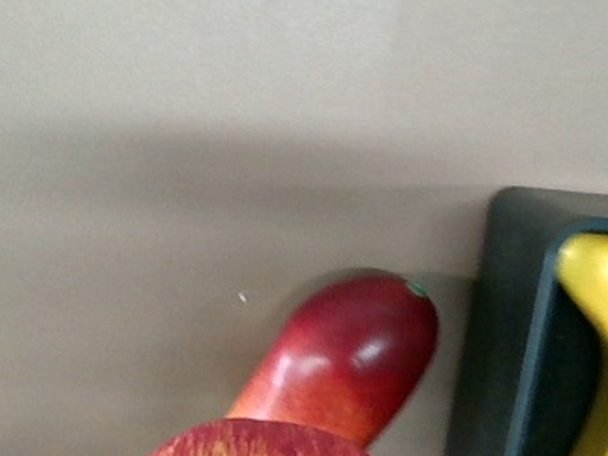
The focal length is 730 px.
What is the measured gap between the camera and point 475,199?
1.100 ft

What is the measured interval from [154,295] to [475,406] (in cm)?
15.4

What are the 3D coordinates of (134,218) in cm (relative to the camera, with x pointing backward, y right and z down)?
(-32.8, -7.6, -0.4)

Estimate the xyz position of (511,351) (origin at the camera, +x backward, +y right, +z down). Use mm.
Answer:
(-267, 77, 46)

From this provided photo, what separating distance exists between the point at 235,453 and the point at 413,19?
23.9 centimetres

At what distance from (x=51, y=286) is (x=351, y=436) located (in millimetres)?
153

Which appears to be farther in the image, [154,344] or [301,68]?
[154,344]

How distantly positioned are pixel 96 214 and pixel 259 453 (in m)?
0.228

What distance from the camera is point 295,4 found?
31.0cm

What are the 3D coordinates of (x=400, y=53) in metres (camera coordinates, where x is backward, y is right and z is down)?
(-0.317, 0.041, -0.074)

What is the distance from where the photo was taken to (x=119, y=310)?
338 millimetres

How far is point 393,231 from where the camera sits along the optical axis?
0.336 metres

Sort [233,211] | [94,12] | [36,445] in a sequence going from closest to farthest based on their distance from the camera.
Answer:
1. [94,12]
2. [233,211]
3. [36,445]

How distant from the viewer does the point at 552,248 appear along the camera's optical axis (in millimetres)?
242

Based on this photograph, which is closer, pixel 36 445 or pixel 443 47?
pixel 443 47

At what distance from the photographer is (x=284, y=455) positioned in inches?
4.74

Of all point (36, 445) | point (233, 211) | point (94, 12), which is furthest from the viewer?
point (36, 445)

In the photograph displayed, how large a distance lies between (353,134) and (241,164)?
2.01 inches

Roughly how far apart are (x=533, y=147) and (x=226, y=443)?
249 mm

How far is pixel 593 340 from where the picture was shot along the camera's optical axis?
35.4 centimetres

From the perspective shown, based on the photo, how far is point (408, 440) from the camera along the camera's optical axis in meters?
0.366

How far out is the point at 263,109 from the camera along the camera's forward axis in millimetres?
319
